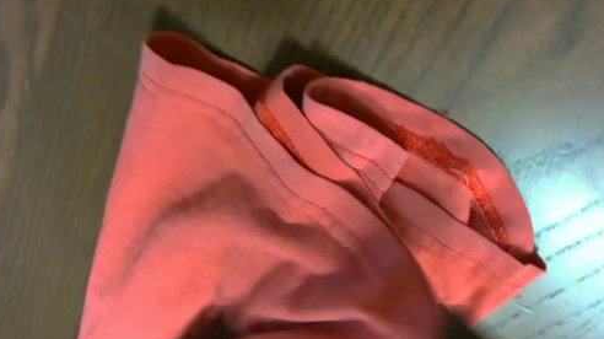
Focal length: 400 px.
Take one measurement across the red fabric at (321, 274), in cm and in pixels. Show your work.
True size ≈ 19.7 cm
Edge pixels: (104, 220), (484, 315)
Size in pixels = √((484 - 104)² + (315 - 220)²) = 392 px
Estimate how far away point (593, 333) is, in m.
0.191
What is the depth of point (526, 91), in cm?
15.0
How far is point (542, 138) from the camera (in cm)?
15.6
